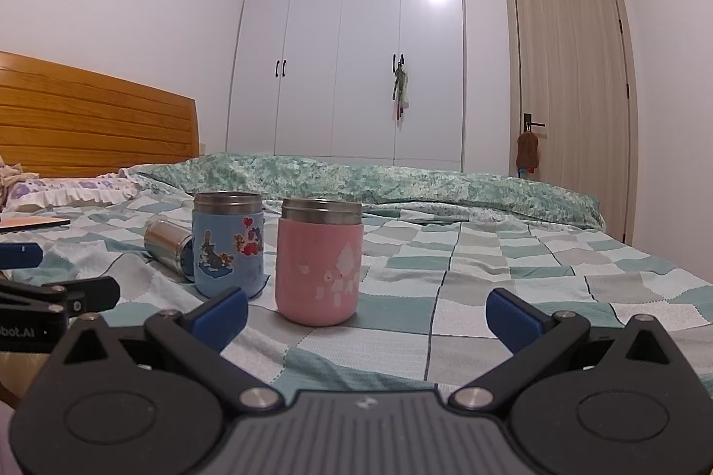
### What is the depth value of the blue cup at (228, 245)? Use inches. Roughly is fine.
Approx. 14 inches

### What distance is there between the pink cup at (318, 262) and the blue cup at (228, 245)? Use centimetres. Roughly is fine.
Approx. 11 centimetres

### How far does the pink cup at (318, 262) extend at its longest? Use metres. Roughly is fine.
Approx. 0.11 metres

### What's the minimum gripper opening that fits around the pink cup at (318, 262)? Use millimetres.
Approx. 79 millimetres

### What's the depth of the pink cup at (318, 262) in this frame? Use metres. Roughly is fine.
Approx. 0.31 metres

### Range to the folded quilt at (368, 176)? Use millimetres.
Approx. 1223 millimetres

